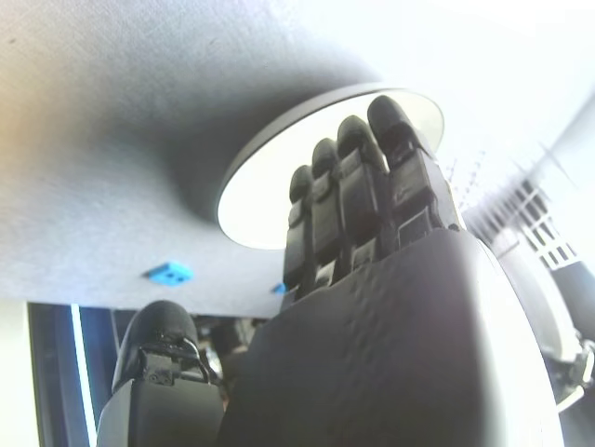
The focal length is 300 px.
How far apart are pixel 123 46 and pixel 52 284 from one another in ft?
0.724

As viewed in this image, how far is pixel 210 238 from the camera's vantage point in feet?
0.955

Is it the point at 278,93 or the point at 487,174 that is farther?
the point at 487,174

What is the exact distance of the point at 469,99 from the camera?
263mm

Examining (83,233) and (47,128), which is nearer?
(47,128)

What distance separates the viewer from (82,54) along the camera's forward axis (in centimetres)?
12.9

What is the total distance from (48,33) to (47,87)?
0.99 inches

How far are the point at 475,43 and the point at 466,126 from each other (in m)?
0.103

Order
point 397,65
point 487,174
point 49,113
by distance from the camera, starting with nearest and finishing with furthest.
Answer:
1. point 49,113
2. point 397,65
3. point 487,174

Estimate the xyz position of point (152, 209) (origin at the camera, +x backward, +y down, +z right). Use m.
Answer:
(-0.226, -0.021, -0.123)

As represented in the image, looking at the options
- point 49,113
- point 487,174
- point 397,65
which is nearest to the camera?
point 49,113

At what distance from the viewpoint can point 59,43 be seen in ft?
0.403

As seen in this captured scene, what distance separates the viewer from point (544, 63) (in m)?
0.265

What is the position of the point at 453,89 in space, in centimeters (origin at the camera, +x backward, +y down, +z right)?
(-24.2, -11.7, 10.7)

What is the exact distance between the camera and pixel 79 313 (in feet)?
1.693

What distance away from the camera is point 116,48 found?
133 millimetres

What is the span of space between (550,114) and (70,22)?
44.9 centimetres

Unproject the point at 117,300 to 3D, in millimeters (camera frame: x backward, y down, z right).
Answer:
(-324, 66, -213)

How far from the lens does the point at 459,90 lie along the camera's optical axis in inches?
9.72

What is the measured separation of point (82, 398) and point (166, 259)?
34.5cm

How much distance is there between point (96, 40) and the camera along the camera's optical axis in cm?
12.7

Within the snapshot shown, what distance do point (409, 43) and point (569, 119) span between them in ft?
1.139
